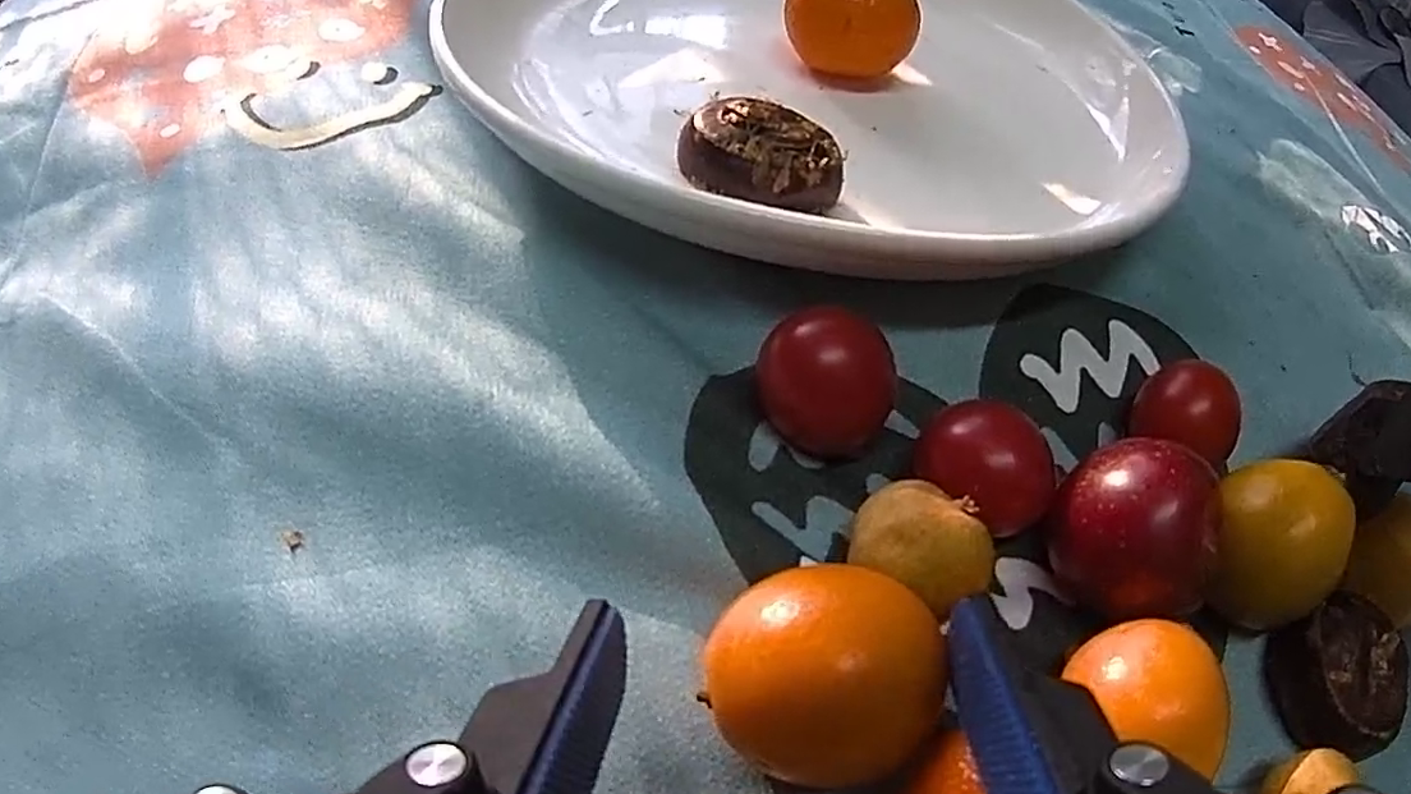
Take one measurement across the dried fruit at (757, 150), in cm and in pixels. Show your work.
True size ≈ 4.2 cm
Opposite edges: (680, 133), (842, 169)
Size in the image = √((842 − 680)² + (169 − 133)²) = 166 px
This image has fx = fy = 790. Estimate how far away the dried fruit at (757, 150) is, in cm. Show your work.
Depth = focal length × true size ÷ size in the image = 790 × 4.2 ÷ 166 = 20.0 cm
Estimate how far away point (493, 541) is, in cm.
14.5
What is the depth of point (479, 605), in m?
0.14
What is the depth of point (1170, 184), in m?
0.20
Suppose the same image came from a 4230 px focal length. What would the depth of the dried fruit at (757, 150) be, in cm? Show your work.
Depth = focal length × true size ÷ size in the image = 4230 × 4.2 ÷ 166 = 107.0 cm
